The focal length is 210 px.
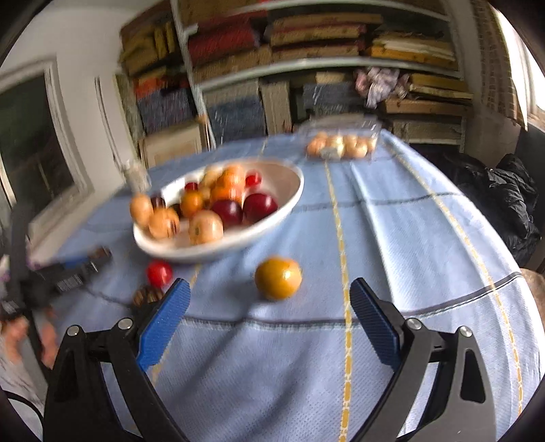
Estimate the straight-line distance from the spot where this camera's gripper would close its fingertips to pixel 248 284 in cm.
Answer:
7.2

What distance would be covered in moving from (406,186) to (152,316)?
1.121ft

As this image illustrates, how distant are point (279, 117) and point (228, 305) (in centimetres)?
133.5

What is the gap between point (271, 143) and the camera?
56.1 cm

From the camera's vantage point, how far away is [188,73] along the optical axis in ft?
3.536

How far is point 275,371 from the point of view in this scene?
12.2 centimetres

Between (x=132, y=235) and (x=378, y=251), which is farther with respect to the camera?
(x=132, y=235)

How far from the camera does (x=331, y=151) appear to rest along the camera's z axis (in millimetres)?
387

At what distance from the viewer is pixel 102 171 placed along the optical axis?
112.7 cm

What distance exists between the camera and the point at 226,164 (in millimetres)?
392

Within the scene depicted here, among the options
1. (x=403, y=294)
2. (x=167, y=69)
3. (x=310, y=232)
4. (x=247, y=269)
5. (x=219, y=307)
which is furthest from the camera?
(x=167, y=69)

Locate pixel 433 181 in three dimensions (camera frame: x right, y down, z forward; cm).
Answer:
(26.8, -6.9, 25.9)

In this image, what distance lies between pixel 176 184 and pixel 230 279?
0.824ft

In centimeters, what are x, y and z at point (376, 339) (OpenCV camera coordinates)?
(4.7, 5.1, 7.3)

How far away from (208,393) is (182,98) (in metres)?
1.682

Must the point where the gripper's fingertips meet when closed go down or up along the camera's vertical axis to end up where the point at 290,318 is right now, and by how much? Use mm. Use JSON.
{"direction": "down", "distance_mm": 40}

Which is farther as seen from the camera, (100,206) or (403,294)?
(100,206)

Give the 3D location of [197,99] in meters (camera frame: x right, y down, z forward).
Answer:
(-0.501, -0.872, 1.213)

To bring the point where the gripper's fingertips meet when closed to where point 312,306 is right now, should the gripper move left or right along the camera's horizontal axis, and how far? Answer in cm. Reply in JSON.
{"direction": "right", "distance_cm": 3.4}

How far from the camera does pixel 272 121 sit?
4.198ft

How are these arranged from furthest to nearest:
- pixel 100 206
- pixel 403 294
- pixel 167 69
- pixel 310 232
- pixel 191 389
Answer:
pixel 167 69 > pixel 100 206 > pixel 310 232 > pixel 403 294 > pixel 191 389

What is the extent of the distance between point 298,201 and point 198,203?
0.464 feet

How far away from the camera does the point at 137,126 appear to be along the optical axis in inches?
54.21

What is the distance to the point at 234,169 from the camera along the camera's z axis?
31.9cm

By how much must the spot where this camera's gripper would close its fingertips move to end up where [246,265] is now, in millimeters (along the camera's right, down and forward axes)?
(-25, 7, 87)

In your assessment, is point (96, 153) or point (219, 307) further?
point (96, 153)

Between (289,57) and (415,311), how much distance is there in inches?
53.36
